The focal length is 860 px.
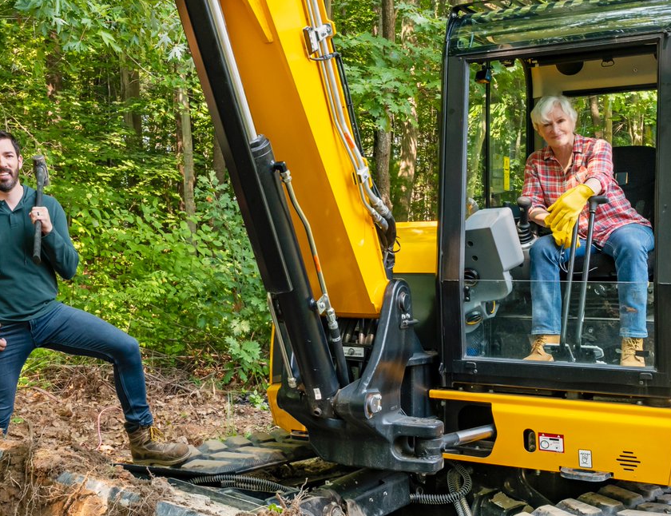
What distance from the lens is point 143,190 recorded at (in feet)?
44.0

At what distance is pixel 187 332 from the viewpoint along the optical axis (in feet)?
26.6

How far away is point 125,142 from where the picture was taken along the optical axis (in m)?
15.5

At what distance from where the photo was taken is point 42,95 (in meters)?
14.0

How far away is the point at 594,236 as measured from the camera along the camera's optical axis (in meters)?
3.70

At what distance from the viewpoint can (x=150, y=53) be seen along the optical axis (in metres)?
8.83

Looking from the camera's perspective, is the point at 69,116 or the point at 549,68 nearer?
the point at 549,68

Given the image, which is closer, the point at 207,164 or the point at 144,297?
the point at 144,297

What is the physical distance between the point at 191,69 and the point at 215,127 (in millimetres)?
6955

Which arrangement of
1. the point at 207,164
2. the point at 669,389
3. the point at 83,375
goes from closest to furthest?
the point at 669,389
the point at 83,375
the point at 207,164

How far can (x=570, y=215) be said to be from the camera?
3603 millimetres

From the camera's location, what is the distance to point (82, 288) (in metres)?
8.29

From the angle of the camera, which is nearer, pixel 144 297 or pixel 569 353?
pixel 569 353

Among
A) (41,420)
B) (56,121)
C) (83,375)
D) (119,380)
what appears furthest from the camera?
(56,121)

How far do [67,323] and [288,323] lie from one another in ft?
4.41

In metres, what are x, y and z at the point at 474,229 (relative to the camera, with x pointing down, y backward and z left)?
(-0.12, -3.70, -0.59)

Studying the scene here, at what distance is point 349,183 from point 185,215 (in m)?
6.14

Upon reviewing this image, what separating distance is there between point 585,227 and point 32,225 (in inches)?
102

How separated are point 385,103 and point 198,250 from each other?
2199 mm

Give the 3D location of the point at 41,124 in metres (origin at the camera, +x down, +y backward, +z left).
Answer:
(-2.21, -14.05, 4.84)

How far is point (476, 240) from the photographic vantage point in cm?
370

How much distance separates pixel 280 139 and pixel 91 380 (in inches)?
192

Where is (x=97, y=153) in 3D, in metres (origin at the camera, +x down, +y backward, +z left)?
(-1.66, -13.59, 3.78)
